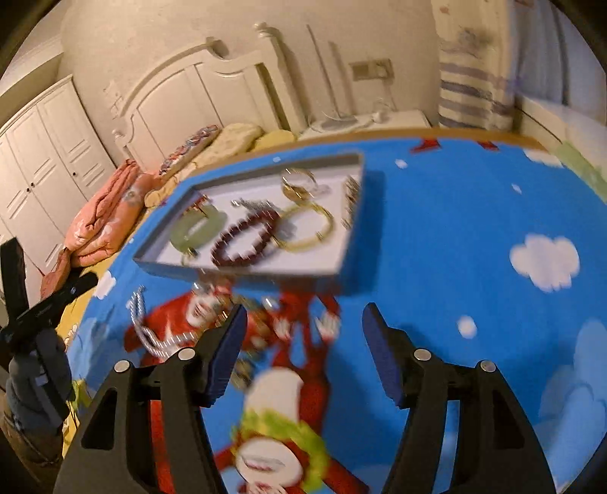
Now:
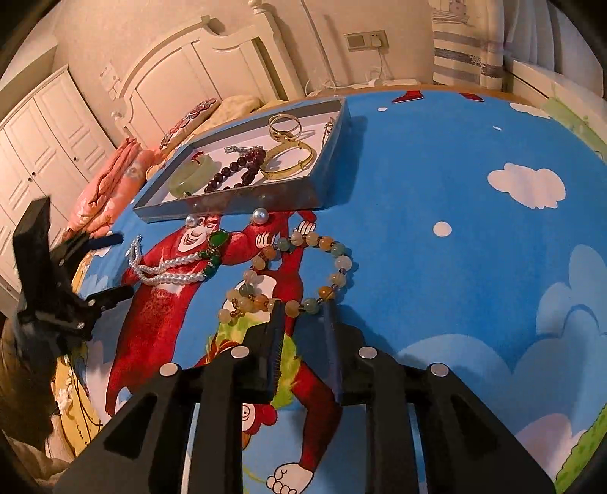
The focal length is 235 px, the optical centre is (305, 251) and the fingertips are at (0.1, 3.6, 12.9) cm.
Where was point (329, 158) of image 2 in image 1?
[353, 238]
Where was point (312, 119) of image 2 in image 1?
[326, 172]
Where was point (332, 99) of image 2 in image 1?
[348, 151]
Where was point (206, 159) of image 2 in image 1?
[211, 210]
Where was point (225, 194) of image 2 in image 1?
[238, 272]
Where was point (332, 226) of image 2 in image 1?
[358, 319]
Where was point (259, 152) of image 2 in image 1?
[270, 214]
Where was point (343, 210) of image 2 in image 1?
[369, 299]
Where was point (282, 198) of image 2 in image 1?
[301, 281]
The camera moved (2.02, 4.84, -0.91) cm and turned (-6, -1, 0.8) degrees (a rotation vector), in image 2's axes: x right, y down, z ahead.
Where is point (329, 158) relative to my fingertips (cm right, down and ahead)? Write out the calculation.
In image 1: (353, 238)
Lens distortion: too large to triangulate
Depth: about 18.2 cm
Right of the camera: about 2.0 cm
Down from the camera: about -7.6 cm
Offset = (right, down, depth) - fingertips = (2.0, -7.6, 18.2) - (0.1, 3.6, 12.9) = (1.9, -11.2, 5.3) cm
Between the fingers? no
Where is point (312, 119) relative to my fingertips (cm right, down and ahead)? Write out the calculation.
In image 1: (326, 172)
Lens distortion: too large to triangulate
Depth: about 27.7 cm
Right of the camera: about 1.0 cm
Down from the camera: about -17.6 cm
Offset = (right, down, depth) - fingertips = (1.0, -17.6, 27.7) - (0.1, 3.6, 12.9) = (0.9, -21.2, 14.8) cm
Between the fingers? no
